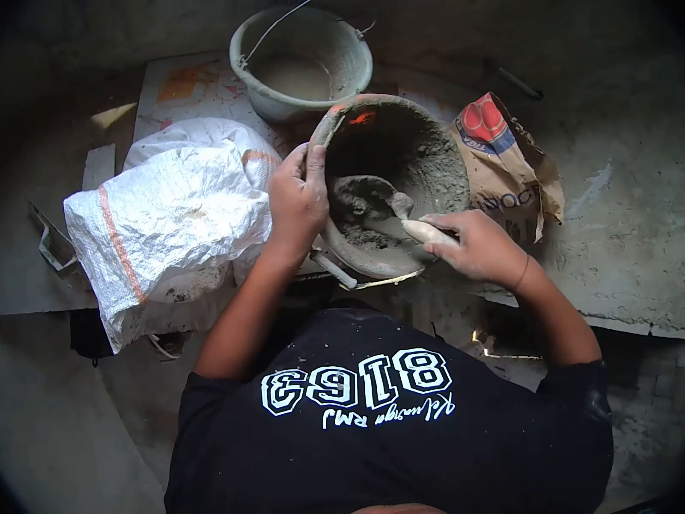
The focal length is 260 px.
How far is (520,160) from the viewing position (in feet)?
1.348

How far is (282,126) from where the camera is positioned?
1.528 feet

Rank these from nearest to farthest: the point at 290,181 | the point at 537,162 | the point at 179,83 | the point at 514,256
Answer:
the point at 514,256 < the point at 290,181 < the point at 179,83 < the point at 537,162

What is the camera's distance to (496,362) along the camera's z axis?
1.672 m

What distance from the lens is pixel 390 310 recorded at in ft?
5.250

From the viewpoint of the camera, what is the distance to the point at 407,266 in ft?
1.257

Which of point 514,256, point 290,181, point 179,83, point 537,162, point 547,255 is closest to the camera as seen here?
point 514,256

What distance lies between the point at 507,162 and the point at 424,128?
0.193 metres

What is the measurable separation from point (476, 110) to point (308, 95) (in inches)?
14.51

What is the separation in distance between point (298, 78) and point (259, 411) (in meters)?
0.561

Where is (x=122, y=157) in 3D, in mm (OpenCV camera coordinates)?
(-438, -199, 361)

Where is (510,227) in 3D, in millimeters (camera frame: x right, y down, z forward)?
(562, -99, 753)

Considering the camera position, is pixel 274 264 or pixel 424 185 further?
pixel 424 185

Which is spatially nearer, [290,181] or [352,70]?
[290,181]

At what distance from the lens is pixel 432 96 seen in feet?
2.000

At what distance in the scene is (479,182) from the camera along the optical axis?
51.2 centimetres

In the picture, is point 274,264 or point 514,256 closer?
point 514,256

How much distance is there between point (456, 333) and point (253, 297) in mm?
1860

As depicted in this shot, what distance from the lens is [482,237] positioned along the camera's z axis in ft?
0.864

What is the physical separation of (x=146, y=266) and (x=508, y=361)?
223.8cm

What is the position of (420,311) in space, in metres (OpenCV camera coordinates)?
(0.504, 0.354, 1.633)

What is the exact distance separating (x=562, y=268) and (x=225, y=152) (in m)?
1.001

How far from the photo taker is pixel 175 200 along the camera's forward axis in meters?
0.284
